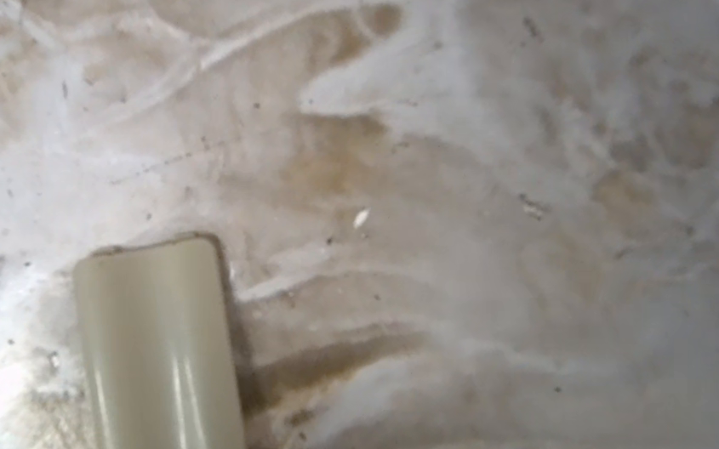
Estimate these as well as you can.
What is the distance between the camera and the spot at pixel x=71, y=35? (Unit: meters) -> 0.088 meters
Along the viewing direction, how far away is the spot at pixel x=562, y=53? (Unit: meters) -> 0.101 meters
Next, the distance between the spot at pixel x=519, y=23 and the spot at pixel x=562, y=53. (Unit: meters) -> 0.008 meters
How much is the distance from the spot at pixel x=584, y=204 to the spot at pixel x=631, y=253? (Unit: meters) -> 0.011 meters
